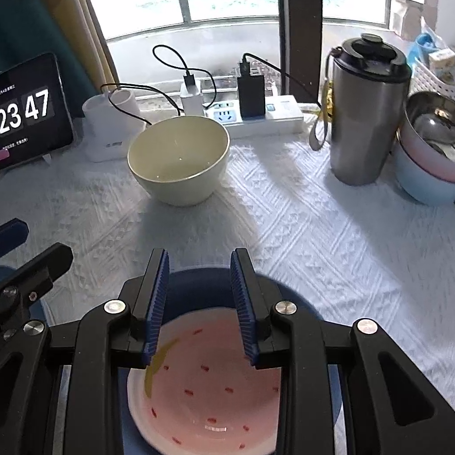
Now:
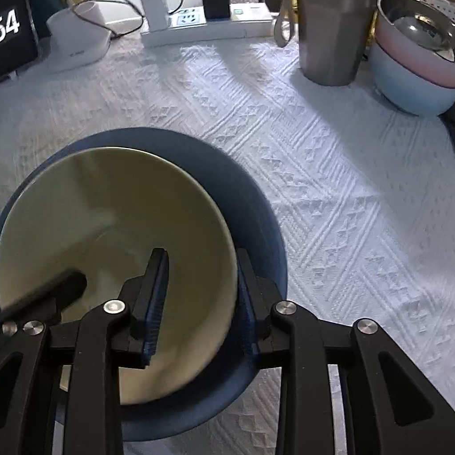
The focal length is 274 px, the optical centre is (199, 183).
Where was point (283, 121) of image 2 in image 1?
[321, 228]
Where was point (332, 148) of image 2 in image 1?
[363, 250]
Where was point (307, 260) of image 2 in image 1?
hidden
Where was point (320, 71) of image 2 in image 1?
[351, 173]
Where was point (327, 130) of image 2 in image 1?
[358, 233]
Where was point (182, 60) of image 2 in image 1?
[223, 163]
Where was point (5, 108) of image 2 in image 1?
[43, 194]
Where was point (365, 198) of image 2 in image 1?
[390, 292]
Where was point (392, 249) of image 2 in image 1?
[411, 331]
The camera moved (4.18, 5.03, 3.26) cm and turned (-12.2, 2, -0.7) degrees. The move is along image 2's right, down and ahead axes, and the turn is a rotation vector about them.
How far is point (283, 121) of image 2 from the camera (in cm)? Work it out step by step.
In image 1: (321, 228)
Lens distortion: too large to triangulate
Depth: about 25.1 cm
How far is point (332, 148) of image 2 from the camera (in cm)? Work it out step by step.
In image 1: (363, 250)
Lens distortion: too large to triangulate
Depth: about 22.7 cm
